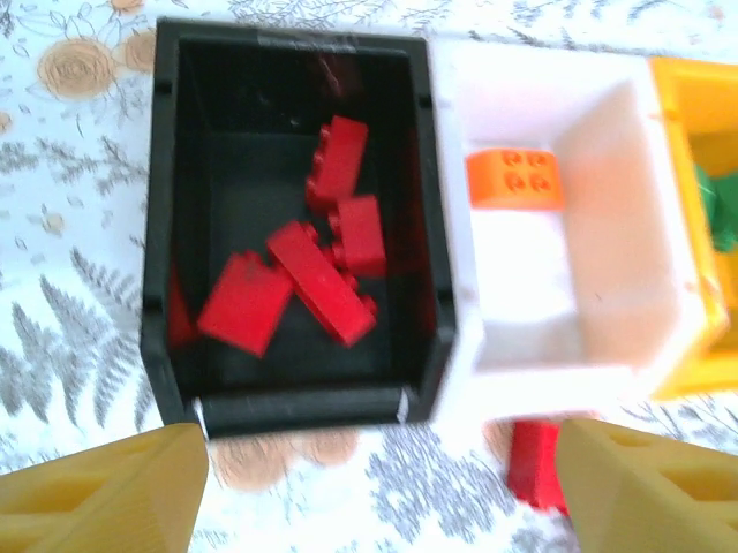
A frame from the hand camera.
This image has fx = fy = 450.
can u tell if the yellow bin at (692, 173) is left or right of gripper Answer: Right
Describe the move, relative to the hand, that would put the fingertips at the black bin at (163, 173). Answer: 84mm to the left; 32mm up; 105mm forward
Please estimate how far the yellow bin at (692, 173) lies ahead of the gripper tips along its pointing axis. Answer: ~151mm
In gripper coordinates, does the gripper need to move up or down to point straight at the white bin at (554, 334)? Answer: Down
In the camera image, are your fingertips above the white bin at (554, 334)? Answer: No
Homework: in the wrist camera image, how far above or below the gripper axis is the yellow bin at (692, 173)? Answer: 22mm up
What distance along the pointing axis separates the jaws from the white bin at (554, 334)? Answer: ~162mm
